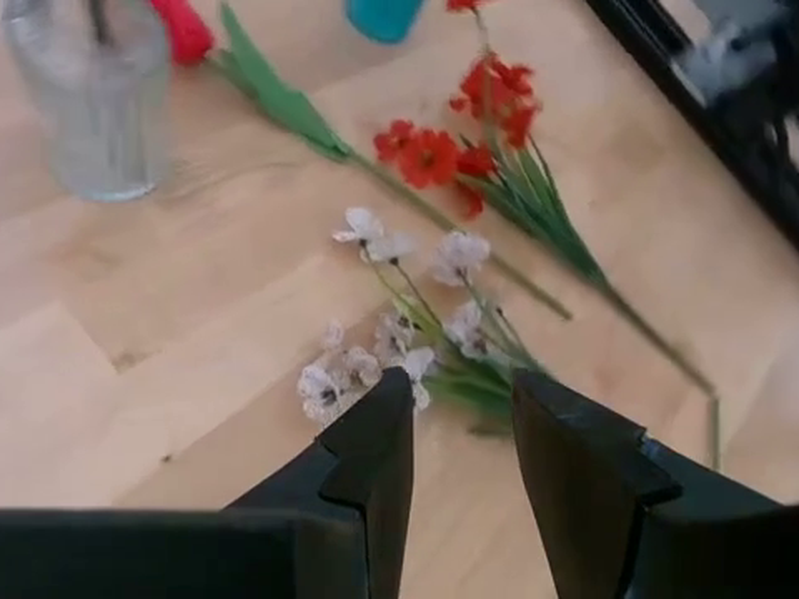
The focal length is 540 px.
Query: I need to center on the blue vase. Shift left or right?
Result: left
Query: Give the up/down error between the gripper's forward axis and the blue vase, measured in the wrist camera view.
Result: 11.4 centimeters up
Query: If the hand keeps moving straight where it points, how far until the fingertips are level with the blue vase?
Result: 33.4 centimeters
